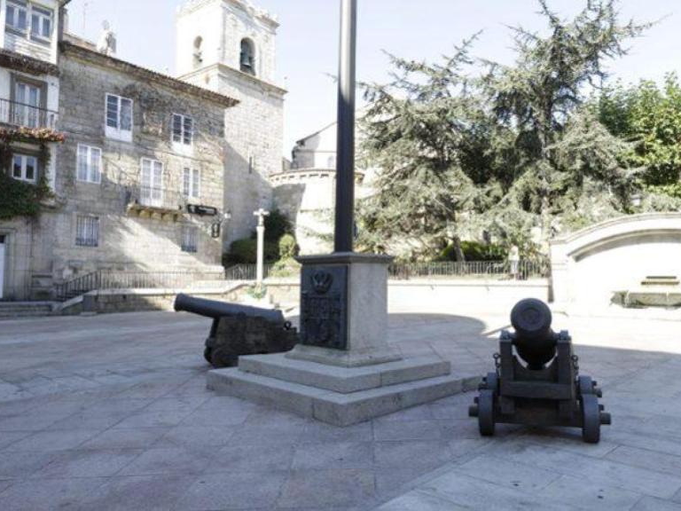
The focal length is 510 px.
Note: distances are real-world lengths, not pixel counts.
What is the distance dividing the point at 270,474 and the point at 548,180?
20.7 metres

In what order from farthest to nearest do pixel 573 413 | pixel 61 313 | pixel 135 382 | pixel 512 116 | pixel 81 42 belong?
pixel 81 42 > pixel 512 116 > pixel 61 313 > pixel 135 382 > pixel 573 413

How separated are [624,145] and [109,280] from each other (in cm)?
2237

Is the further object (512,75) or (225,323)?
(512,75)

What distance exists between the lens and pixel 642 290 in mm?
15513

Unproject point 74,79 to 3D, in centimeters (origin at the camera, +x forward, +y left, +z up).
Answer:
(2358, 1192, 789)

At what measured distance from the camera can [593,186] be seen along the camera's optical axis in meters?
20.7

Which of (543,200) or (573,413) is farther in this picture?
(543,200)

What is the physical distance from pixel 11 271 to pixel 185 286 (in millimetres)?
6696

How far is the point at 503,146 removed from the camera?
2248 cm

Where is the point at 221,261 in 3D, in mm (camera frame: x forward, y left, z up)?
(29262, 6683, -325)

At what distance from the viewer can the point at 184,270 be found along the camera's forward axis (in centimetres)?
2654

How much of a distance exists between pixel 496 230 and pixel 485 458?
1729cm

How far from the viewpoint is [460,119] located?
2272cm

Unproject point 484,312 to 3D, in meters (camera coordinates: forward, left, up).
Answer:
(18.14, -5.14, -2.04)

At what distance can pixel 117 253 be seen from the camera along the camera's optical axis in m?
24.6

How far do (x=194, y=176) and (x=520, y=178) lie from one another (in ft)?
54.7

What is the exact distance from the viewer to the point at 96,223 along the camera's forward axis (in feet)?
78.4

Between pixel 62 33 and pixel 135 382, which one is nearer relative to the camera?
pixel 135 382

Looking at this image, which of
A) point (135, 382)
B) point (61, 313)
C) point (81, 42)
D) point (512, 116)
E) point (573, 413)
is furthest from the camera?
point (81, 42)

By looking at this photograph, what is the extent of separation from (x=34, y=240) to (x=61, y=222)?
4.52 ft

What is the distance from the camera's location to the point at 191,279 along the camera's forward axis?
26530 millimetres

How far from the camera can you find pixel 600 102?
2626cm
